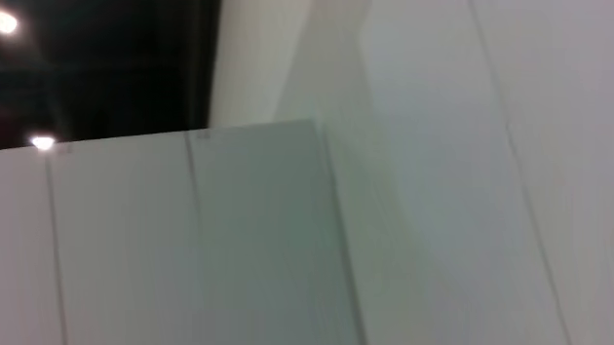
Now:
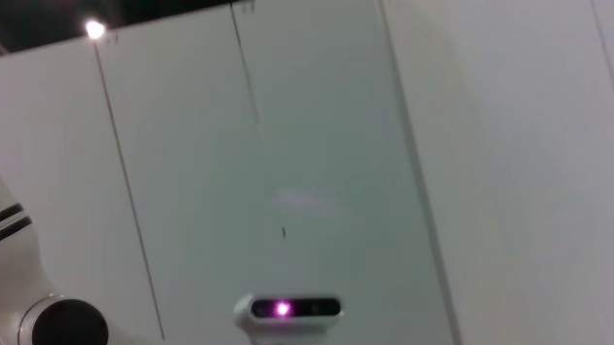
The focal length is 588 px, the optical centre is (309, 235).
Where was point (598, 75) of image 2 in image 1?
[520, 219]
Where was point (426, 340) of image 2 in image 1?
out of view
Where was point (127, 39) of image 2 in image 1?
[79, 152]
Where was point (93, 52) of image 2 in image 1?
[43, 161]
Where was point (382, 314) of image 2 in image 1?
out of view
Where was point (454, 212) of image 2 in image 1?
[387, 342]
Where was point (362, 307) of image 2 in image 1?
out of view
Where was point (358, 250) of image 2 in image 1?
out of view
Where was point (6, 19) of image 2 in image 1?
out of view
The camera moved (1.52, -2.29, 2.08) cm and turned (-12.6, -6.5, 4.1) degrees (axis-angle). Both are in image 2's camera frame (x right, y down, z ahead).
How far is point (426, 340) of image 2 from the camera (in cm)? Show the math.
Match in image 1: out of view, so can't triangulate
Estimated depth ≈ 157.1 cm
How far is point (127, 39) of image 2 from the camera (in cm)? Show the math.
Match in image 1: (79, 152)
Lens distortion: small
Without the rotation = (79, 152) rotated by (12.6, 6.5, -4.1) degrees = (133, 35)
Parallax in x = 133 - 127 = 6 px, too small to triangulate
Estimated depth ≈ 167.4 cm
